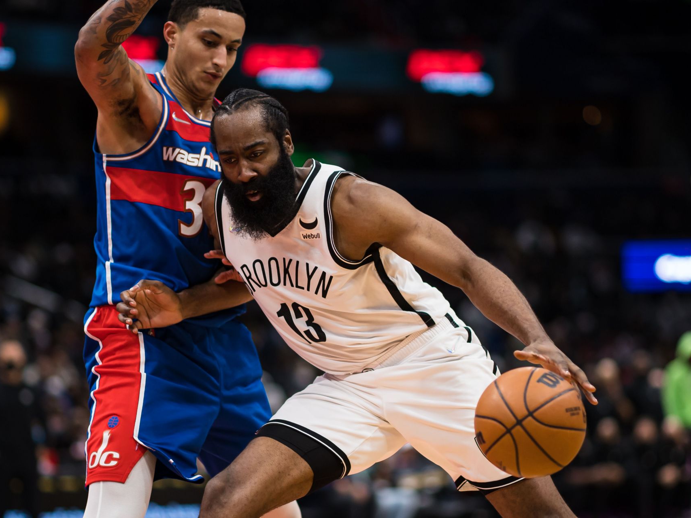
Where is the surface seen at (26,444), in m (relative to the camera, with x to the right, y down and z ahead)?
(-3.15, 1.84, 8.76)

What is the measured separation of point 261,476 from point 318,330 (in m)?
0.73

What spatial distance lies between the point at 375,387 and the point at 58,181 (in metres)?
14.0

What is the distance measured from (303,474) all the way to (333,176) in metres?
1.35

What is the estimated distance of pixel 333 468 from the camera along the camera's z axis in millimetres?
4097

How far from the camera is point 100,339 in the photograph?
414 cm

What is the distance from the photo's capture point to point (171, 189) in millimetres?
4227

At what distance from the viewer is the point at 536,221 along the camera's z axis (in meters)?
21.6

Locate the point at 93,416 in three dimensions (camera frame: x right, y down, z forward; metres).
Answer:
(-1.12, 0.70, 3.96)

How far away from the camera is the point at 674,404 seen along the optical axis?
12.7m

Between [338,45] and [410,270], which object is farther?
[338,45]

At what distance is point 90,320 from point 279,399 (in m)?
8.04

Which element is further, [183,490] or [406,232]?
[183,490]

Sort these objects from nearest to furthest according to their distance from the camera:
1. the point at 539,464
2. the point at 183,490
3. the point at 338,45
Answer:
the point at 539,464 < the point at 183,490 < the point at 338,45

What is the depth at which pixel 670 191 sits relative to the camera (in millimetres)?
22926

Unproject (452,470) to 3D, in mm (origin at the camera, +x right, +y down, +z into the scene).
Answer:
(499, 988, 4174)

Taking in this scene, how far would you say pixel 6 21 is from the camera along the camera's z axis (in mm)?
17114

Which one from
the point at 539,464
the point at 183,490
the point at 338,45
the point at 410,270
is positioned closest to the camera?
the point at 539,464

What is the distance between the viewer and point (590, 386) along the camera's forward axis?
3.45 meters

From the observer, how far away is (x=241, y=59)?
64.0 feet

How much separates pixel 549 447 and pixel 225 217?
1755 millimetres

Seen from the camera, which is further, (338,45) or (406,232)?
(338,45)

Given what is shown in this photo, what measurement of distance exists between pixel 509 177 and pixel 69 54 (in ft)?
36.3
